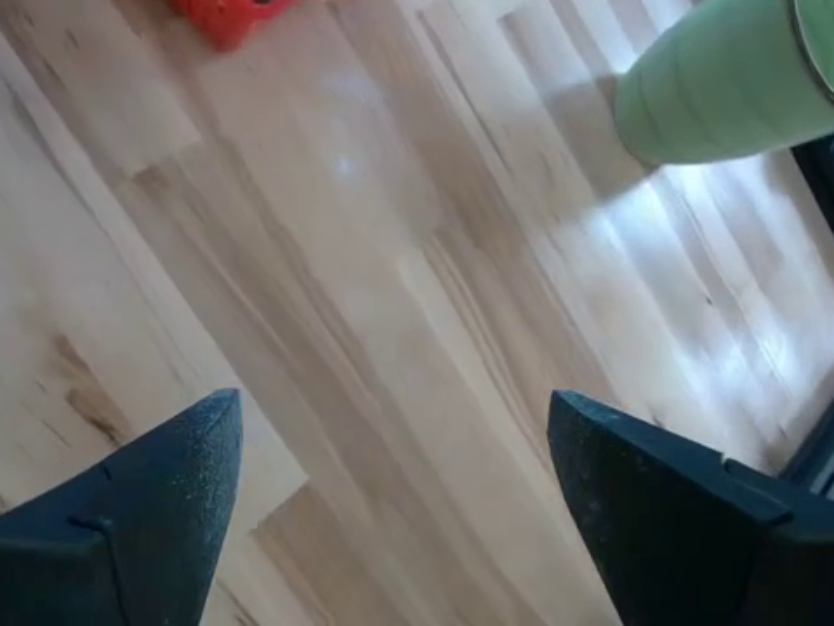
What advance is still needed to bring the fingertips level with the green cup, in m? Return JSON.
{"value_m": 0.17}
what's the side-to-side gap from the fingers to the green cup
Report lengths in m. Return JSON. Positive means right.
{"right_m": 0.17}
Which vertical way does the arm shift, in its camera's picture, to aim straight at the green cup? Return JSON.
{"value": "up"}
